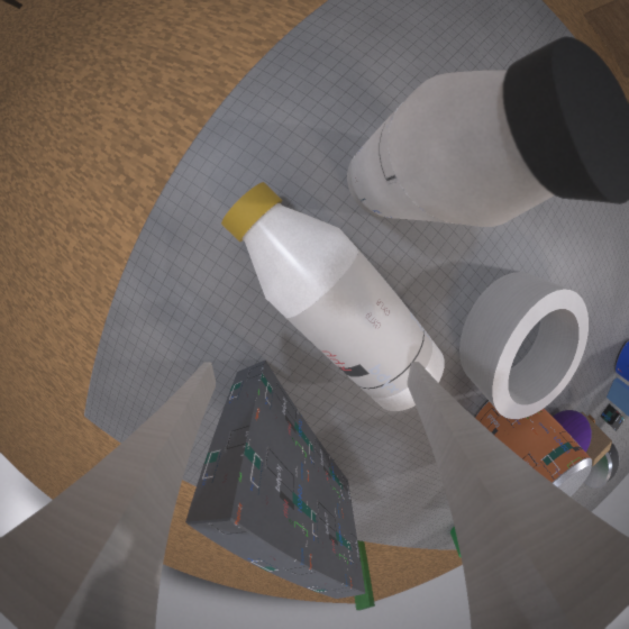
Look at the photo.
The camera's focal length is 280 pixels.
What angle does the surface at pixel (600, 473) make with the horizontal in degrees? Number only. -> 89
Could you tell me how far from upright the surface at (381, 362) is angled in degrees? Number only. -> 85
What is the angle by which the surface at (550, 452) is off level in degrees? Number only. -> 90
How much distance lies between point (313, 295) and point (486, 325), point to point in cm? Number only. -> 12.2
